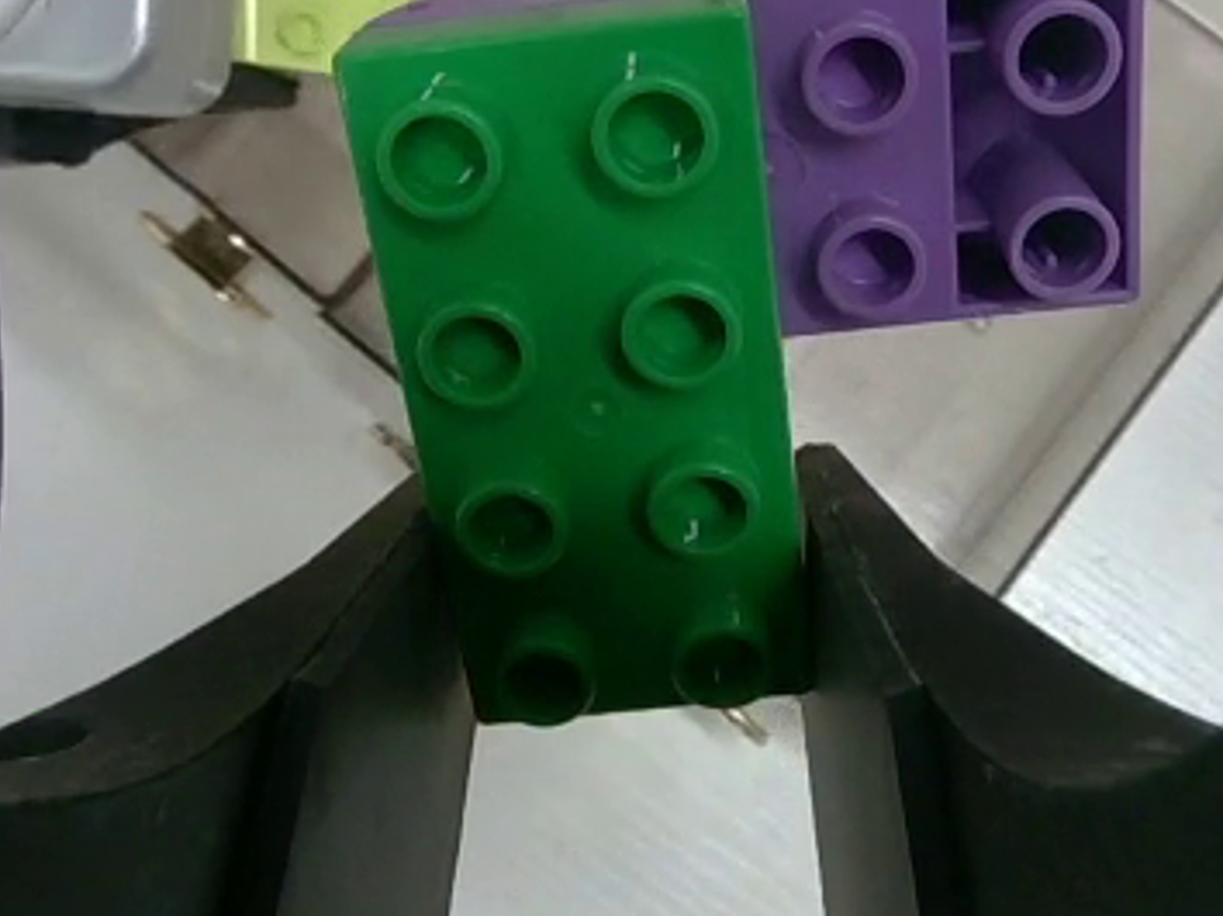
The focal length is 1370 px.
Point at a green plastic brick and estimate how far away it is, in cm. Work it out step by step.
Location: (564, 191)
Endpoints: (401, 381), (780, 343)
Size in pixels = √((780 − 401)² + (381 − 343)²) = 381 px
True size ≈ 3.1 cm
Distance from the camera = focal length × true size / size in pixels = 1370 × 3.1 / 381 = 11.1 cm
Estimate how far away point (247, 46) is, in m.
0.280
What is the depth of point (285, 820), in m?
0.074
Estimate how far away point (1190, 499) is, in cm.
36.4
